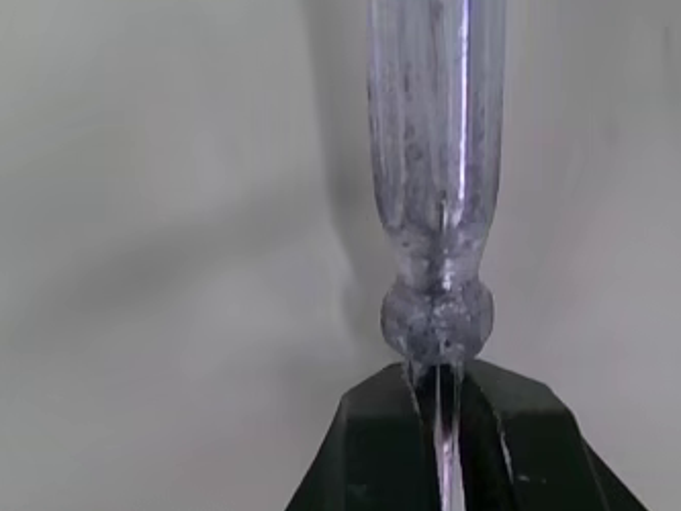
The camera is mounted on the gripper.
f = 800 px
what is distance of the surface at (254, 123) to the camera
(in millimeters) Around 87 mm.
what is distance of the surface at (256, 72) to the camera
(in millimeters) Around 85 mm.
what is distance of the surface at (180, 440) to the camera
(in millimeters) Around 103 mm.
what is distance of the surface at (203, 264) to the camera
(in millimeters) Around 94 mm.
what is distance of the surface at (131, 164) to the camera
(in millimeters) Around 89 mm.
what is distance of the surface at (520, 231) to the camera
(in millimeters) Around 90 mm.
